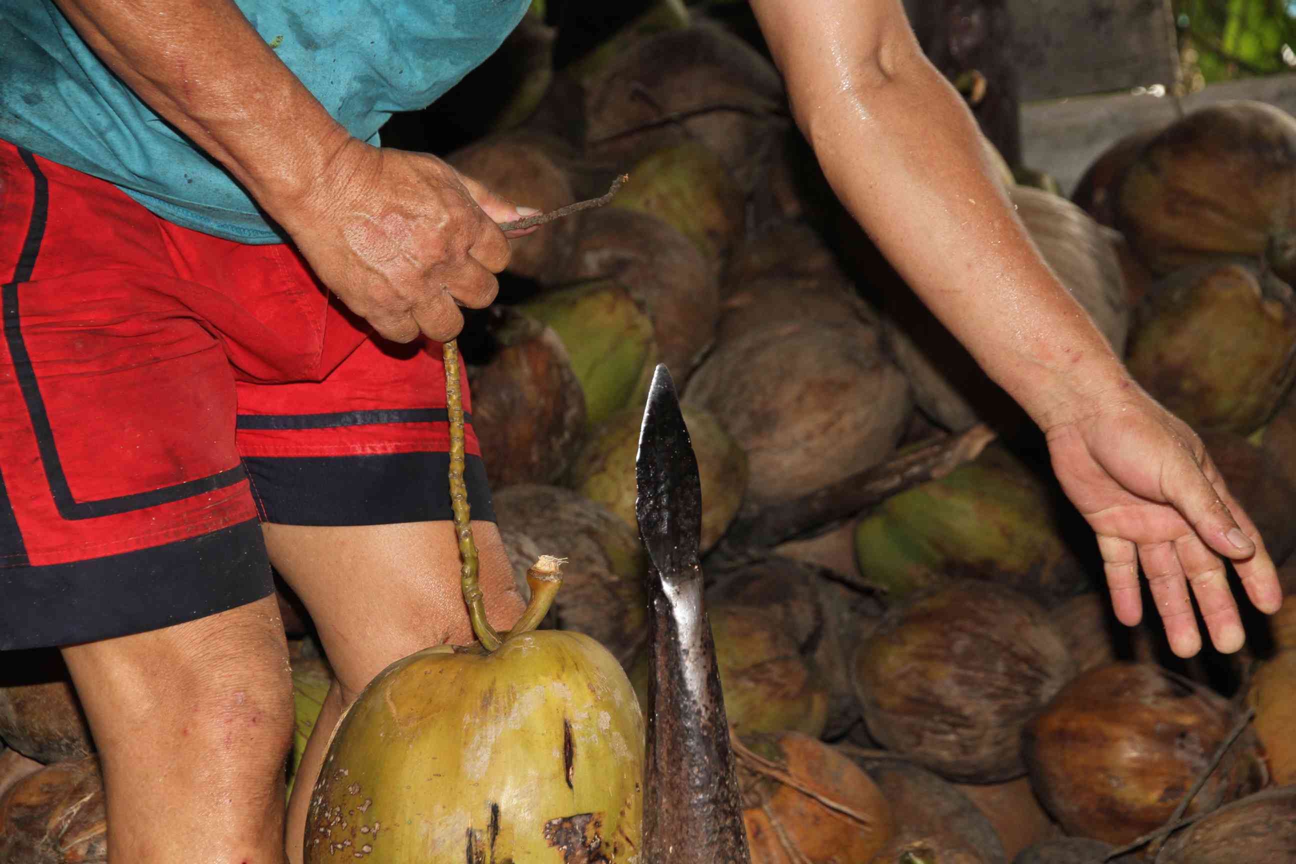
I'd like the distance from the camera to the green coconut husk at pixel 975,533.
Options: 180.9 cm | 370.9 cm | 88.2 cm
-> 180.9 cm
